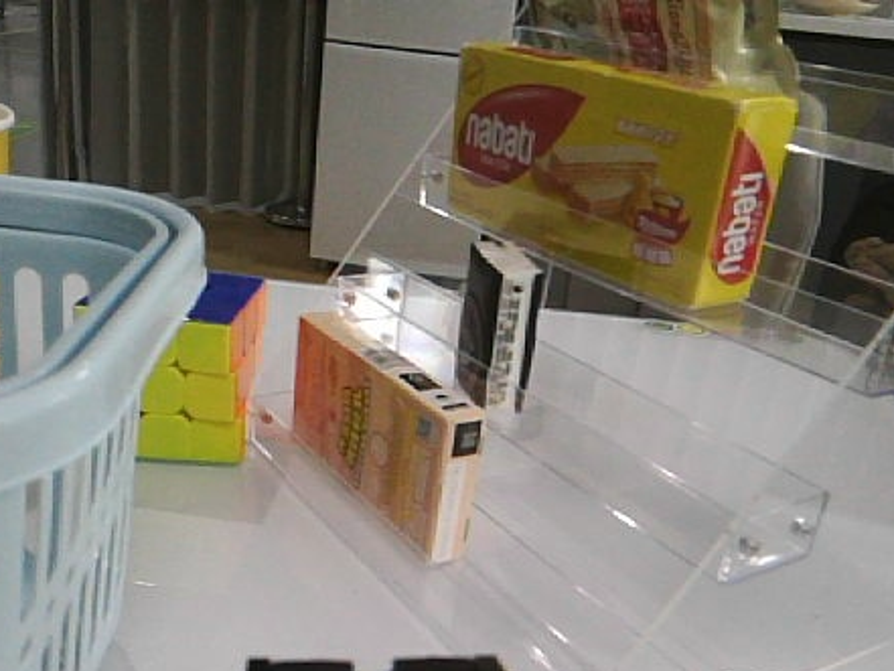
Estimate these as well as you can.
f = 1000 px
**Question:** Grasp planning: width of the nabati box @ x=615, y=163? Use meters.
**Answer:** ~0.09 m.

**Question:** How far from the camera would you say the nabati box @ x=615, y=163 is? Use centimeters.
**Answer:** ~47 cm.

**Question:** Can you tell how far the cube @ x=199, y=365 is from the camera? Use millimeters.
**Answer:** ~555 mm.

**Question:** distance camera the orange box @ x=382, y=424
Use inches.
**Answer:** ~20 in.

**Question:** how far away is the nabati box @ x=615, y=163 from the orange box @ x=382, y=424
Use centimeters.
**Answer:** ~17 cm.

